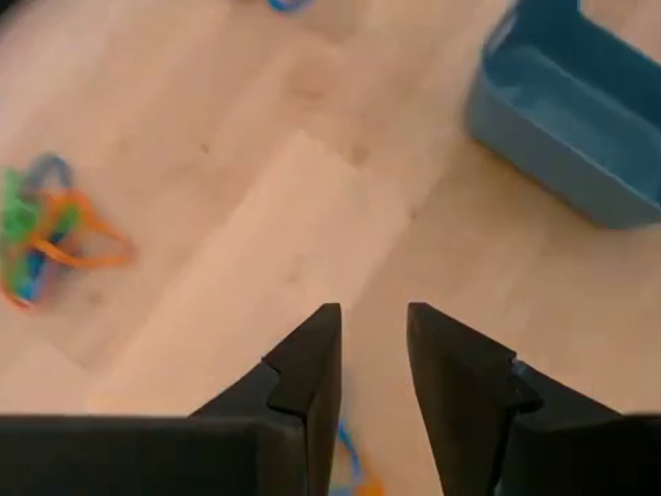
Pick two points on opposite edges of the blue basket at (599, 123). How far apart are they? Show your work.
Real span ~ 10.4 cm
Edge pixels: (571, 204), (641, 54)
Span in pixels = sqrt((641 - 571)**2 + (204 - 54)**2) = 166 px
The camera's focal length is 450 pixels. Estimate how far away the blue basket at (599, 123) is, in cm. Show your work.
Distance from the camera = focal length * real span / span in pixels = 450 * 10.4 / 166 = 28.2 cm
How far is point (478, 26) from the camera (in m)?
0.316
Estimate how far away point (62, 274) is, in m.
0.265
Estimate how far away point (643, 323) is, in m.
0.276
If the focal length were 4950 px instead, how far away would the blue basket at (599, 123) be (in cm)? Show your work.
Distance from the camera = focal length * real span / span in pixels = 4950 * 10.4 / 166 = 310.1 cm
